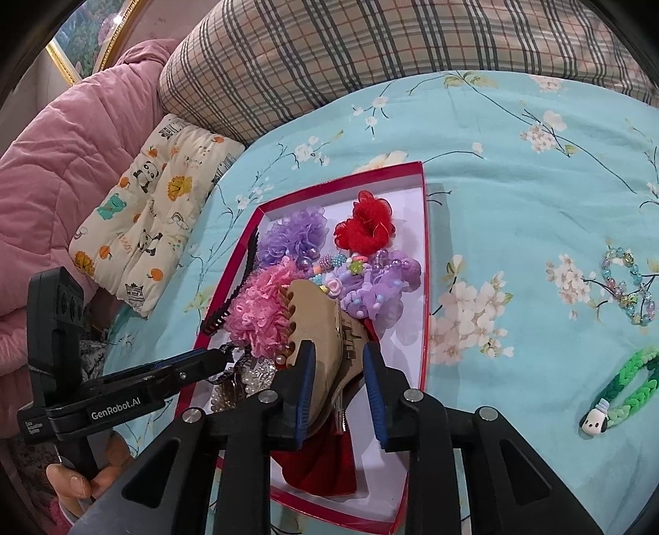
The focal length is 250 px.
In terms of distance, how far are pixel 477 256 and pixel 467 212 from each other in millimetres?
48

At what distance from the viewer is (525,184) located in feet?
0.58

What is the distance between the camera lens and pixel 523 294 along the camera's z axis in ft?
0.45

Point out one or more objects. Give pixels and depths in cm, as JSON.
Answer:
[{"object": "pink scrunchie", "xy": [258, 315], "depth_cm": 18.6}]

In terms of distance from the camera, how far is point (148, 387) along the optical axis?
10.3cm

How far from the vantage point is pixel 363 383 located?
0.16 meters

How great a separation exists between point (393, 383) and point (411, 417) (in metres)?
0.02

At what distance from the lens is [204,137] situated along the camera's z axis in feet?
1.49

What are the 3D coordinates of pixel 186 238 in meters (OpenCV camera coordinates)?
(-0.294, -0.088, 0.441)

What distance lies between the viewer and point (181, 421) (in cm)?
6.2

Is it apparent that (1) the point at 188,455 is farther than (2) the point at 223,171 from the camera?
No

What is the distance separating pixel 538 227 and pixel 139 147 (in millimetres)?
719

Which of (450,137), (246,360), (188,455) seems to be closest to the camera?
(188,455)

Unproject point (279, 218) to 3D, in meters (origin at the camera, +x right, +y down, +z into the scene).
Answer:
(-0.071, -0.083, 0.314)

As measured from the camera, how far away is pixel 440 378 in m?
0.14

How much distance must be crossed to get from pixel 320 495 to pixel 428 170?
293 millimetres

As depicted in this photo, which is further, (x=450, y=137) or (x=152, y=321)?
(x=152, y=321)

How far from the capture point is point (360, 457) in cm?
13.0
